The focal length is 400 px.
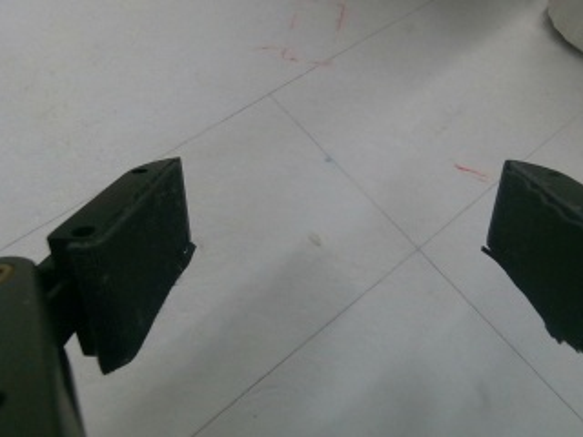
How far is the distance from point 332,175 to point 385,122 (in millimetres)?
35

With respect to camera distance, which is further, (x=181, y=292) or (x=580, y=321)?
(x=181, y=292)

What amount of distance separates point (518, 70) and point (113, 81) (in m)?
0.185

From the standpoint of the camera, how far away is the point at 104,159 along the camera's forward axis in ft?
0.528

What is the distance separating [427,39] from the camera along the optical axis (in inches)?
7.39

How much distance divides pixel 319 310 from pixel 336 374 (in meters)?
0.021

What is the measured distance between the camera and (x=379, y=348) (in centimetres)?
12.7

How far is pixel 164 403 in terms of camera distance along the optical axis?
0.122 metres

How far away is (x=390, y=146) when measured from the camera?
0.529 feet

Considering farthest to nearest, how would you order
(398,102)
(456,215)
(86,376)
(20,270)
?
(398,102), (456,215), (86,376), (20,270)

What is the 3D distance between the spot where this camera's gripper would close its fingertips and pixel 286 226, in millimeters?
42

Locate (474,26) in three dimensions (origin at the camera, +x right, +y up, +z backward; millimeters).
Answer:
(91, 96, -191)

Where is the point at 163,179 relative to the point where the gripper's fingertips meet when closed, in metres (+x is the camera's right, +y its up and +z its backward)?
(-0.039, 0.004, 0.017)

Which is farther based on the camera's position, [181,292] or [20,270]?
[181,292]

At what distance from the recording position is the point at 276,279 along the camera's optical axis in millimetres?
138

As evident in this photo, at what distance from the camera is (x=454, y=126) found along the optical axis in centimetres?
16.5

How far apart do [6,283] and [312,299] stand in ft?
0.289

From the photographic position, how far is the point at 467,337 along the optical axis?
0.418 ft

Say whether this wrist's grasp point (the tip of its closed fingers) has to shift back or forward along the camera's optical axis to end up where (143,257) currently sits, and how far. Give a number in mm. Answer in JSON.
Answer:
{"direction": "back", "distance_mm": 26}

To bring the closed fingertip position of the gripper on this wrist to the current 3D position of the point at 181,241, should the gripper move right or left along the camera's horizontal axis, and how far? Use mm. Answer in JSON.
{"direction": "left", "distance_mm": 38}

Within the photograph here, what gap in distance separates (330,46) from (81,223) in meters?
0.151

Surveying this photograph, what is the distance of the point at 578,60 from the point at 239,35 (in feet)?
0.533

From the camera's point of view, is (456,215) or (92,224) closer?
(92,224)

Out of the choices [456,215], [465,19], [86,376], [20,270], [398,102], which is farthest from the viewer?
[465,19]

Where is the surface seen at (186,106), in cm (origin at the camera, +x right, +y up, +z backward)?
(-4.5, 4.8, -17.2)

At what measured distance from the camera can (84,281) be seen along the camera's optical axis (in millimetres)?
70

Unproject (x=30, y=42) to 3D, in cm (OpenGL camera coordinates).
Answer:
(-12.1, 8.2, -19.0)
